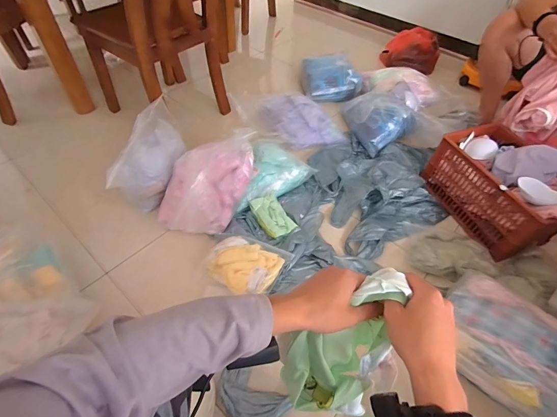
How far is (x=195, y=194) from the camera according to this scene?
3.053ft

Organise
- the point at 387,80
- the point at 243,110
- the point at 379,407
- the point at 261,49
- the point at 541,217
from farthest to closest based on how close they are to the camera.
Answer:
the point at 261,49, the point at 387,80, the point at 243,110, the point at 541,217, the point at 379,407

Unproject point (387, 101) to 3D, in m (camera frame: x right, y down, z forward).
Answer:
(0.520, -0.511, 1.471)

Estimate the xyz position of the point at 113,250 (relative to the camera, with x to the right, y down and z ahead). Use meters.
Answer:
(-0.560, 0.142, 1.005)

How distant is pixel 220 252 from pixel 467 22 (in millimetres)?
2457

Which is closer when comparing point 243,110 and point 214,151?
point 214,151

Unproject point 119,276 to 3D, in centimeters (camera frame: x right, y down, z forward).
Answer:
(-53.1, 22.8, 98.7)

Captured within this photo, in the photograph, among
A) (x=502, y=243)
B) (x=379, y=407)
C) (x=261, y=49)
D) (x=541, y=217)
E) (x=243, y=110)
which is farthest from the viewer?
(x=261, y=49)

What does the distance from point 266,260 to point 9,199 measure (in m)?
1.115

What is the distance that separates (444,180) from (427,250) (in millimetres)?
369

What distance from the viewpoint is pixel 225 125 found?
1.585m

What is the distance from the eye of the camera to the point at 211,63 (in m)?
1.425

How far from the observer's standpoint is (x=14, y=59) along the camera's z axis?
5.073 ft

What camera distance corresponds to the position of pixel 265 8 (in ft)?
7.612

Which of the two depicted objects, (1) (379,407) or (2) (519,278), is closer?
(1) (379,407)

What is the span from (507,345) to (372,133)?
959 mm

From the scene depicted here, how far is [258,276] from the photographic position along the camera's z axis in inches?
37.65

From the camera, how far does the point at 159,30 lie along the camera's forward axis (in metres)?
1.169

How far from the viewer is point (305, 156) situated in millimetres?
1453

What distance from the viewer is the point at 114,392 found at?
0.261 metres

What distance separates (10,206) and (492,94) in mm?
2221

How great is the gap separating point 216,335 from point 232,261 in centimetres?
66.7

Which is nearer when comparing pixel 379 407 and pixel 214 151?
pixel 379 407
